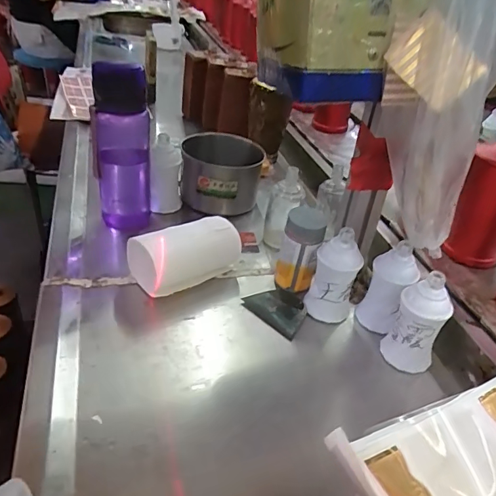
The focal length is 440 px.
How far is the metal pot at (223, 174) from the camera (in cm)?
75.1
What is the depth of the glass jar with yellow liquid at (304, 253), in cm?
58.4
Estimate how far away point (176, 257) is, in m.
0.545
